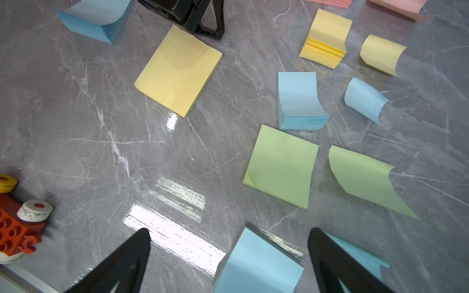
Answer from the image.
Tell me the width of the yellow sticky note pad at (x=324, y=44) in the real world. 2.1 inches, roughly.
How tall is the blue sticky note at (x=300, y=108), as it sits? It stands 1.2 inches high.
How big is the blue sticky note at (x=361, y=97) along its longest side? 2.1 inches.
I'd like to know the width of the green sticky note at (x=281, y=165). 3.0 inches
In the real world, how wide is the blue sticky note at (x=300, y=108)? I'd put it at 2.1 inches.
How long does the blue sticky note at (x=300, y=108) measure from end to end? It measures roughly 3.1 inches.
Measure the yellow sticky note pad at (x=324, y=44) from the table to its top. It stands 1.1 inches high.
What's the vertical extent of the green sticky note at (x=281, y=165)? I'd say 0.9 inches.
